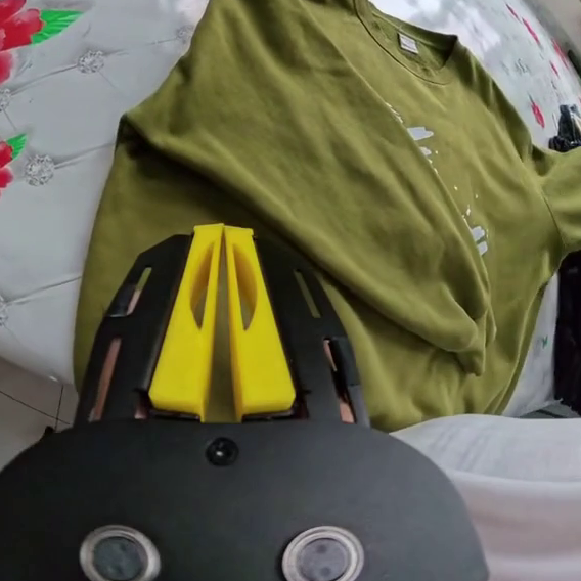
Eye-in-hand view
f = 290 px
Question: Which has the larger depth value, pixel column 66, row 293 or pixel column 346, row 58?
Answer: pixel column 346, row 58

Question: Between pixel column 4, row 396 and pixel column 342, row 94, which is at greater depth?
Answer: pixel column 4, row 396

Question: What's the z-distance of pixel column 409, row 142 from the camera in millimetres? A rough figure will do.
Answer: 308 mm

